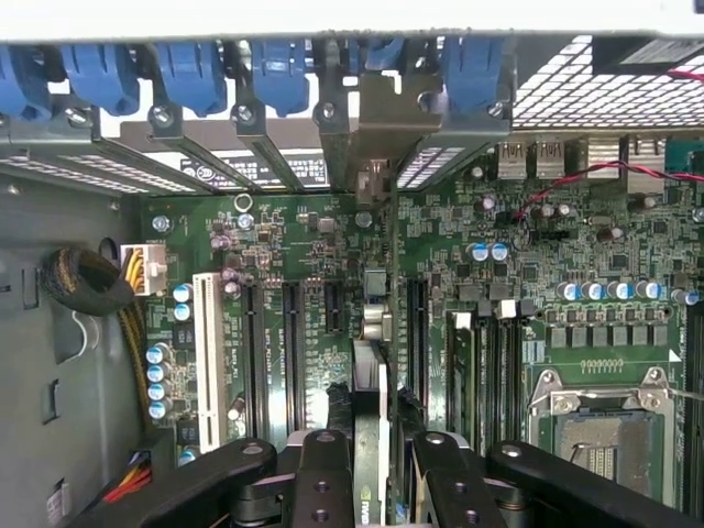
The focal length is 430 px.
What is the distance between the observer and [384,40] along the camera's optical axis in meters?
0.09

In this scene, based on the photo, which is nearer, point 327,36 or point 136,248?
point 327,36

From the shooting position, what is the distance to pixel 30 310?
148mm

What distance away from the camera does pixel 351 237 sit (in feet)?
0.71

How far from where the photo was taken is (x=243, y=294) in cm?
21.2

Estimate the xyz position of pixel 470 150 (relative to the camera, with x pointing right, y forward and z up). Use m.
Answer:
(0.034, 0.123, 0.034)

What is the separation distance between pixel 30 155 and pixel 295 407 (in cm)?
15.5

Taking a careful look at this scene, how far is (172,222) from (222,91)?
130 mm

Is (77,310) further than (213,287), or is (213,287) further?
(213,287)

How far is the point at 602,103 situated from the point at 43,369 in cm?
21.7

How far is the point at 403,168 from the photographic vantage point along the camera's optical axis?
0.15 m

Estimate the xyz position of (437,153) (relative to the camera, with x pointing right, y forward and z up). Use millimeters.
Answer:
(25, 128, 34)

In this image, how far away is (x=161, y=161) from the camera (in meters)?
0.14

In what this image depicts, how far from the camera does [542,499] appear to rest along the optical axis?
0.09 meters

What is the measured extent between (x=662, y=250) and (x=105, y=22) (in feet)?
0.82

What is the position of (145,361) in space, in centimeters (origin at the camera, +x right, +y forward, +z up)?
(-10.2, 21.4, -4.6)

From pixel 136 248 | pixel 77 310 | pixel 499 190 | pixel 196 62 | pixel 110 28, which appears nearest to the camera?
pixel 110 28

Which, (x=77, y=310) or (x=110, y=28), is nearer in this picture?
(x=110, y=28)

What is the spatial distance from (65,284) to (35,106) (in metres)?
0.07

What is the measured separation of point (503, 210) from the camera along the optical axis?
214 millimetres

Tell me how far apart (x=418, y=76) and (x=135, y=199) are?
0.16 meters

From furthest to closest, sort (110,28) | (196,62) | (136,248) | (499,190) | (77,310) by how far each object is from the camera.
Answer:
(499,190) → (136,248) → (77,310) → (196,62) → (110,28)

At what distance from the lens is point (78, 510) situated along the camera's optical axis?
0.17 metres
